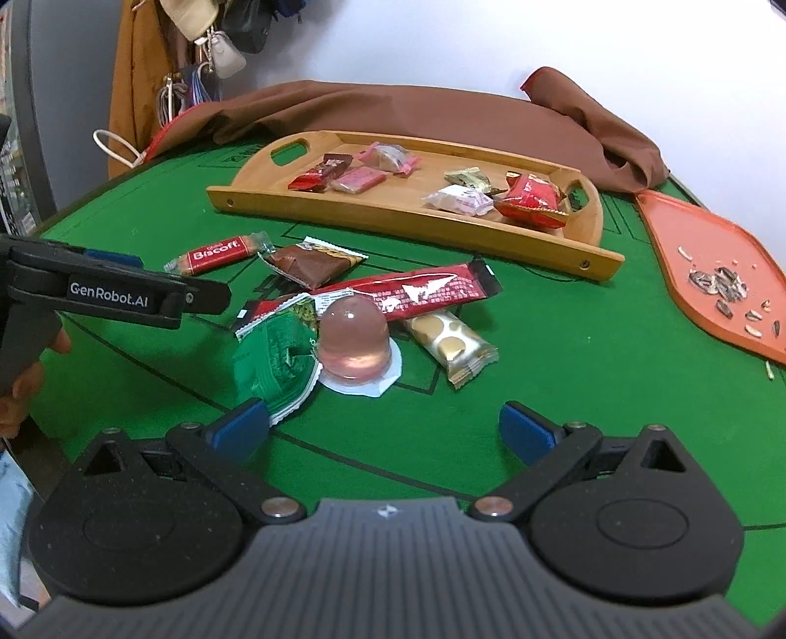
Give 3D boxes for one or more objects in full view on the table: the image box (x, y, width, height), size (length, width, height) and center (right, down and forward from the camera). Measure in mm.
1. beige candy wrapper: [404, 310, 95, 79]; [44, 29, 15]; [30, 14, 193] mm

